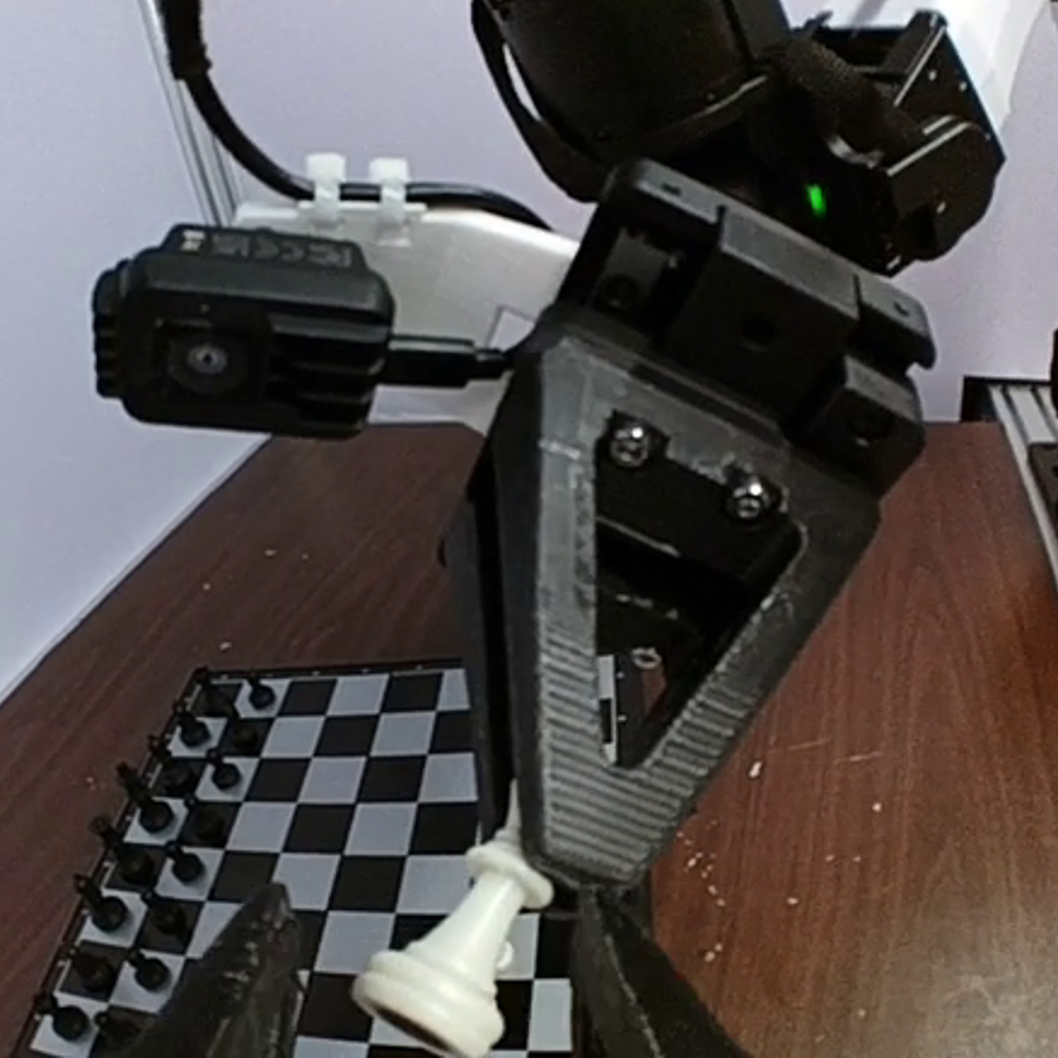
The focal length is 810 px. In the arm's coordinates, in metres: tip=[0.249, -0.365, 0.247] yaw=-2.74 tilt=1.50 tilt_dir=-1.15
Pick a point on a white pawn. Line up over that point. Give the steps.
White pawn: pixel (431, 986)
Going straight down, the gripper lands at: (438, 923)
Gap right in the image ≈ -0.001 m
Gap up in the image ≈ -0.009 m
Image right, in the arm's axes = (cos(yaw), sin(yaw)) = (cos(-2.74), sin(-2.74)) = (-0.920, -0.391)
Image up, in the arm's axes = (-sin(yaw), cos(yaw)) = (0.391, -0.920)
Move = gap right * image right + gap up * image up = -0.001 * (-0.920, -0.391) + (-0.009) * (0.391, -0.920) = (-0.003, 0.009) m
Goal = tip + move = (0.249, -0.365) + (-0.003, 0.009) = (0.246, -0.356) m
Distance to move = sqrt((-0.003)^2 + 0.009^2) = 0.009 m
Already lined up (within 0.02 m)? 0.009 < 0.02, so yes
